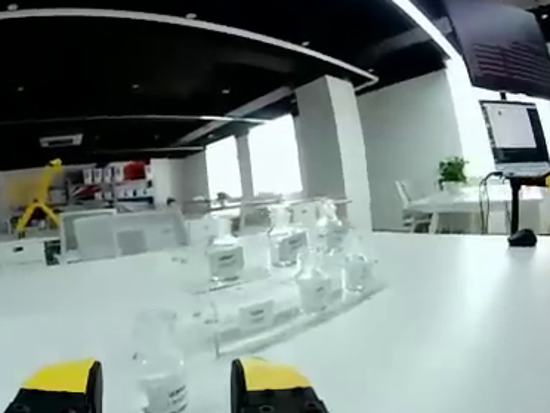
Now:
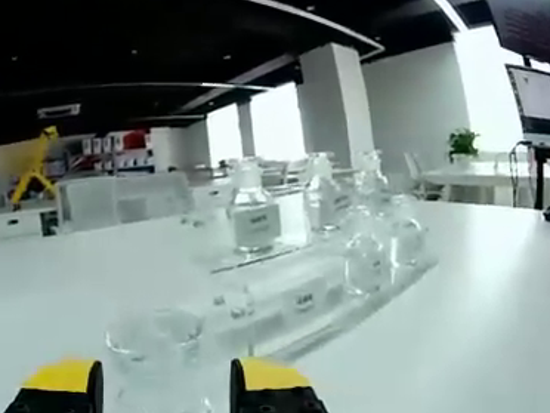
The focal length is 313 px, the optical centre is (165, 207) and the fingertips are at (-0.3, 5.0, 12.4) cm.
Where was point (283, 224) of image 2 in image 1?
[246, 260]
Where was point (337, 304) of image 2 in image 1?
[285, 319]
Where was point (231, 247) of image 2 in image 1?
[206, 277]
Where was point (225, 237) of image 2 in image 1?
[202, 270]
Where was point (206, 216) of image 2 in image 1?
[188, 255]
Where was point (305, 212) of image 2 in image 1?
[268, 250]
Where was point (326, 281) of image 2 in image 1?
[278, 302]
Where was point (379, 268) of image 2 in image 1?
[322, 293]
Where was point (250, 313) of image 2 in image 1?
[218, 322]
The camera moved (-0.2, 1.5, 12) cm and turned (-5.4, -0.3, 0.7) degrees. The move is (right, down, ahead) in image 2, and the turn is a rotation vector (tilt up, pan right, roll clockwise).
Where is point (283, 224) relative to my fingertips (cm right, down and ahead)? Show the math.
Match in image 1: (246, 260)
Lens distortion: small
Without the rotation = (246, 260) rotated by (5.4, 0.3, -0.7) degrees = (247, 229)
Parallax in x = 247 − 283 = -36 px
Pixels from centre = 247 − 165 = 82 px
Depth = (focal length × move right − pixels from centre × move ahead) ÷ parallax = (313 × (-0.2) − 82 × 12) ÷ (-36) = (-62.6 − 984) ÷ (-36) = -1046.6 ÷ (-36) = 29.1 cm
Right of the camera ≈ 11.5 cm
Down from the camera ≈ 1.6 cm
Offset = (right, down, depth) − fingertips = (11.5, 1.6, 29.1) − (-0.3, 5.0, 12.4) = (11.8, -3.4, 16.7) cm
Between the fingers? no
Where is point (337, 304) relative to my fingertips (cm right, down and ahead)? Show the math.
Match in image 1: (285, 319)
Lens distortion: too large to triangulate
Depth ≈ 24.3 cm
Right of the camera ≈ 15.6 cm
Down from the camera ≈ 8.7 cm
Offset = (right, down, depth) − fingertips = (15.6, 8.7, 24.3) − (-0.3, 5.0, 12.4) = (15.9, 3.7, 11.9) cm
Between the fingers? no
